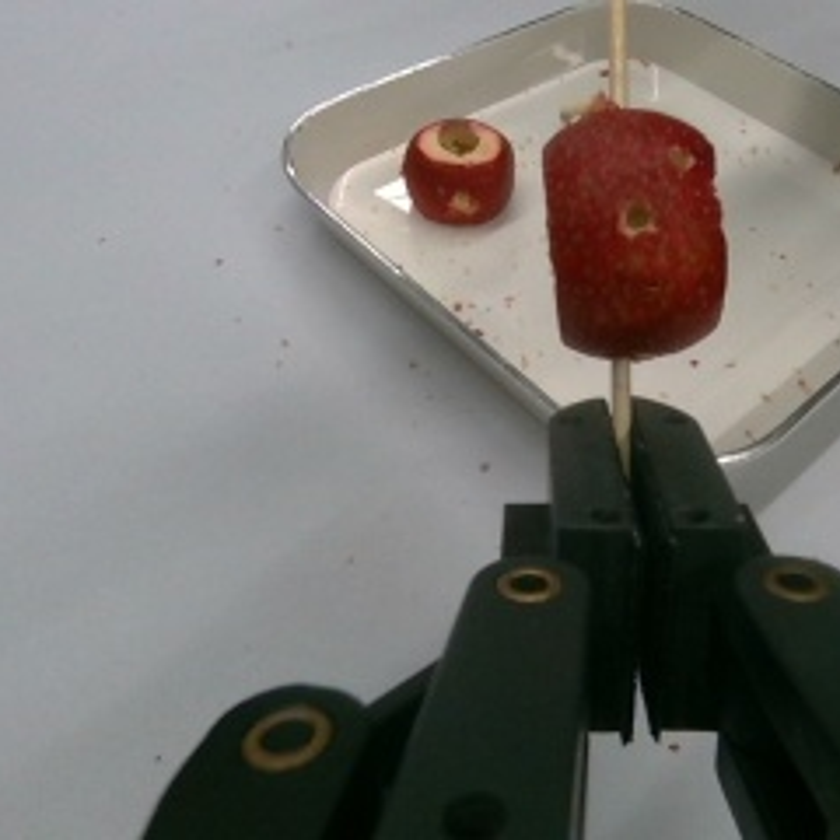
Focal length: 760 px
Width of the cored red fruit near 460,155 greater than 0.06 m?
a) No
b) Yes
a
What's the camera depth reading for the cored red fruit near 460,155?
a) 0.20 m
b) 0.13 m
a
